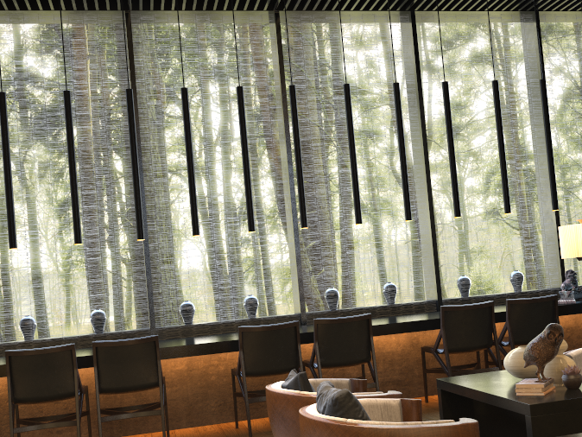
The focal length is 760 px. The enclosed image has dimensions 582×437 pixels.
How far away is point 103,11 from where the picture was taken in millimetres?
7711

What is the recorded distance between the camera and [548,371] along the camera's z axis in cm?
342

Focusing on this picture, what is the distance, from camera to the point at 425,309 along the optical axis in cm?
810

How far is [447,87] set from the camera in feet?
23.1

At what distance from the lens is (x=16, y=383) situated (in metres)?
5.39

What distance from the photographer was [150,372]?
5569 millimetres

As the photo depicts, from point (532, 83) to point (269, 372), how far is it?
4.88m

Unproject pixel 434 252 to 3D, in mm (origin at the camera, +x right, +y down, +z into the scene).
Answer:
(1542, 366, 8113)

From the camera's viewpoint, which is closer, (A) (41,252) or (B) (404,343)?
(B) (404,343)

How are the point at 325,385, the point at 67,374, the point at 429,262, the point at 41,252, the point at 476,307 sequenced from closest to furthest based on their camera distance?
1. the point at 325,385
2. the point at 67,374
3. the point at 476,307
4. the point at 41,252
5. the point at 429,262

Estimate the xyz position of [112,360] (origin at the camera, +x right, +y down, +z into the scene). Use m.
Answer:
(-1.27, 1.01, 5.50)

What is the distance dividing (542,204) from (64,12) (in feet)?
17.8

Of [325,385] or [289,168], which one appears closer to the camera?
[325,385]

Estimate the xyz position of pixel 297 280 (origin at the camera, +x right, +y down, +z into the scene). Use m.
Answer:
(0.07, 0.63, 7.83)

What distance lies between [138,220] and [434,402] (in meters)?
2.91

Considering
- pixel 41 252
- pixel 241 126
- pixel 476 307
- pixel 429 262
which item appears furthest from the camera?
pixel 429 262

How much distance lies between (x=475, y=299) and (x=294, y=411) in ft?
16.6

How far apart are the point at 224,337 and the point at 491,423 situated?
3.02 meters

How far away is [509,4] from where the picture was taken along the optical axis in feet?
27.4

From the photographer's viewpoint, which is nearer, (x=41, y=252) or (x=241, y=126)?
(x=241, y=126)

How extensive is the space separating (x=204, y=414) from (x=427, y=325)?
6.61 ft

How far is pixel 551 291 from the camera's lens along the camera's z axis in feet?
27.5

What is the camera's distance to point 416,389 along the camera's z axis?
668 cm
